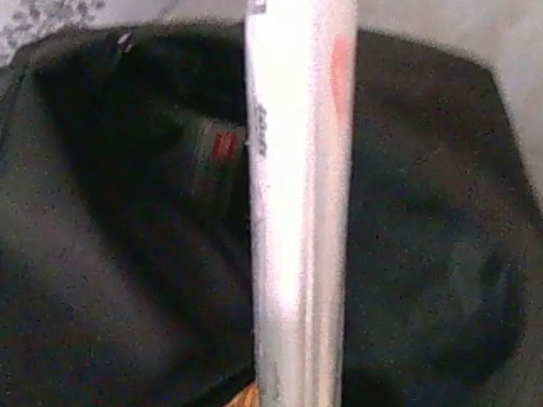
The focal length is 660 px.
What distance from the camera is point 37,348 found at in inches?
11.14

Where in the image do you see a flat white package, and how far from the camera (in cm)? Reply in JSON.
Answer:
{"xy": [296, 61], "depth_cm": 6.3}

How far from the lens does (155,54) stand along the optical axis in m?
0.32

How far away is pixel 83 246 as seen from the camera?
0.30 metres

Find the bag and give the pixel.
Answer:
[175, 145]

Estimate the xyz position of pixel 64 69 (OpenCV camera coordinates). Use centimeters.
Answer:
(-9.9, -6.4, 32.0)

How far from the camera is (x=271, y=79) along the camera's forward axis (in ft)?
0.21

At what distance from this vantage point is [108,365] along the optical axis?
0.921 ft

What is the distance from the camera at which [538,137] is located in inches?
12.34

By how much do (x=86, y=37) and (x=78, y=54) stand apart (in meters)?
0.01

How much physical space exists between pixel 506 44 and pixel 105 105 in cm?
20.6

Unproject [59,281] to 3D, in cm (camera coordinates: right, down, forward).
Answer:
(-9.3, 3.4, 29.1)

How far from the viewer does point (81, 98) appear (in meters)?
0.33

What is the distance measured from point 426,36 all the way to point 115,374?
25.0cm

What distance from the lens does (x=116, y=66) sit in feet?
1.08
